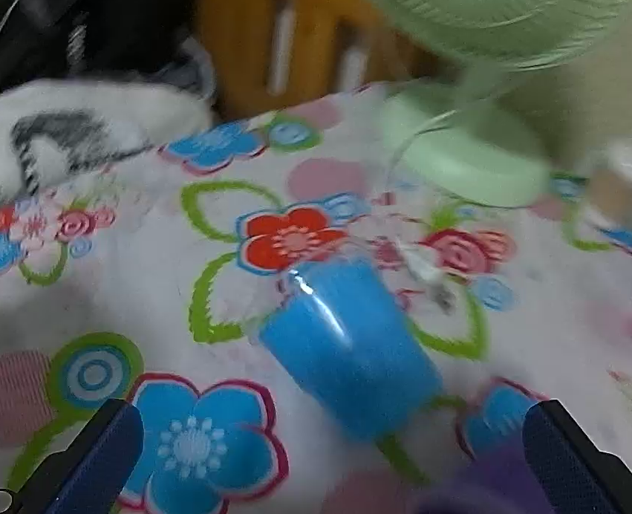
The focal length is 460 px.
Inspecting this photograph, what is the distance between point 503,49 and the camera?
25.5cm

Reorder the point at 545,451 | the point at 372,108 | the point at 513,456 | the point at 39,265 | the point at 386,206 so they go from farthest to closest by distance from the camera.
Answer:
the point at 372,108 → the point at 386,206 → the point at 39,265 → the point at 513,456 → the point at 545,451

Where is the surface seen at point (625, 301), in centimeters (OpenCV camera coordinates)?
(25.8, 3.5, 31.7)

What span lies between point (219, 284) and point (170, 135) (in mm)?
367

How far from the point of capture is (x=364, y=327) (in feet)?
0.639

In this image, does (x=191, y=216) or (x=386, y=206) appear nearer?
(x=191, y=216)

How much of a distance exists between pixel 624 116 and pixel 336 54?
1.293 feet

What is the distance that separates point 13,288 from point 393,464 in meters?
0.248

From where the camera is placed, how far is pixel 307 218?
0.318 metres

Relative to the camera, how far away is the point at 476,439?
22.7 cm

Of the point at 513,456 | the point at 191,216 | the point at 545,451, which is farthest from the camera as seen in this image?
the point at 191,216

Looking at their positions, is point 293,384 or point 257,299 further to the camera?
point 257,299

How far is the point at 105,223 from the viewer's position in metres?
0.285

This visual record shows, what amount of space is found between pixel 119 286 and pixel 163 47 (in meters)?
0.717

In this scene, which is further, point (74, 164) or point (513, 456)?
point (74, 164)

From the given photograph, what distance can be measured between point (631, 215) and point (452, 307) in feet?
0.812

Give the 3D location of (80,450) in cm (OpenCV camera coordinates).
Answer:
(-5.2, 4.1, 8.4)

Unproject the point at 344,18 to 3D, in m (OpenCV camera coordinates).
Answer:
(0.034, -0.312, 0.540)

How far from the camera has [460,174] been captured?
358 mm

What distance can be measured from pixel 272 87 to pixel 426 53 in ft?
1.133

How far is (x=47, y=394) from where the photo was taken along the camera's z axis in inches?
8.14

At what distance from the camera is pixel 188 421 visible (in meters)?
0.213

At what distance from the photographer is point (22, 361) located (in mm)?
215
